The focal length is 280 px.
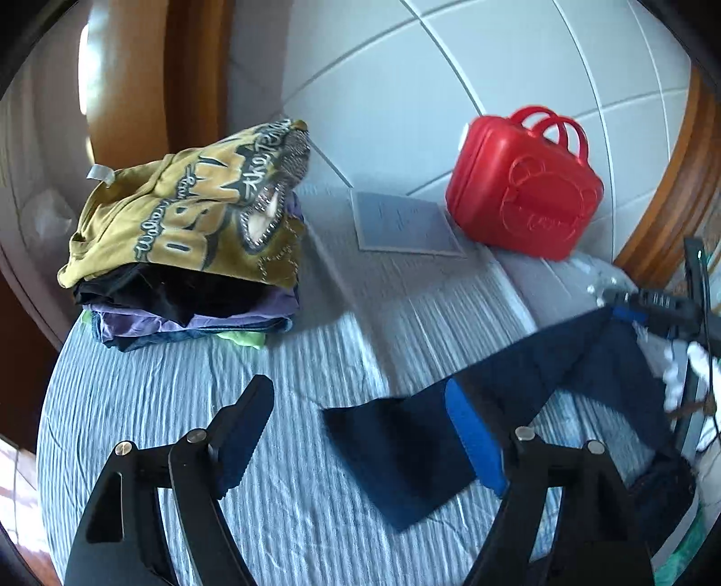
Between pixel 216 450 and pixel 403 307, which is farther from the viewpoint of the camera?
pixel 403 307

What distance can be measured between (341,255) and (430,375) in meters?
0.210

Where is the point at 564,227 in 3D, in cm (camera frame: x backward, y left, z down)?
(-43.1, -40.8, -15.8)

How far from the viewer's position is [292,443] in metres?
0.227

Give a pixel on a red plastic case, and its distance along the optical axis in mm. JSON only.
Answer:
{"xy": [523, 189], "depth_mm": 373}

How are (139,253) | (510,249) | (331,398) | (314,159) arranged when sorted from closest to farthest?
(139,253) < (331,398) < (510,249) < (314,159)

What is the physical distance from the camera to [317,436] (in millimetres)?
235

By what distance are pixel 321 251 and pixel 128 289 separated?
0.267 metres

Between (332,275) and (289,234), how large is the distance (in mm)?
166

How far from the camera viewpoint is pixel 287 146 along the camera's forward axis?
0.226m

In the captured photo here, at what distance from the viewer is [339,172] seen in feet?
2.216

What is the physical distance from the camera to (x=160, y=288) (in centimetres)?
16.9

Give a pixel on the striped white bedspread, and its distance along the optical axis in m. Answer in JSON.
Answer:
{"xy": [180, 374], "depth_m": 0.243}

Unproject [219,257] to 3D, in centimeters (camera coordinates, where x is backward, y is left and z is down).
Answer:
(-18.3, 10.3, -3.6)

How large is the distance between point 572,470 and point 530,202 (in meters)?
0.468

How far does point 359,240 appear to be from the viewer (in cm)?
42.8

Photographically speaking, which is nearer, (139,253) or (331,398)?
(139,253)

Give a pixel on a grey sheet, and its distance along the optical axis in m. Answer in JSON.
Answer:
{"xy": [401, 222], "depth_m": 0.479}

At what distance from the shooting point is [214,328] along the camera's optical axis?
25.8 centimetres

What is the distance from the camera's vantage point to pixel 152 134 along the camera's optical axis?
0.402 metres
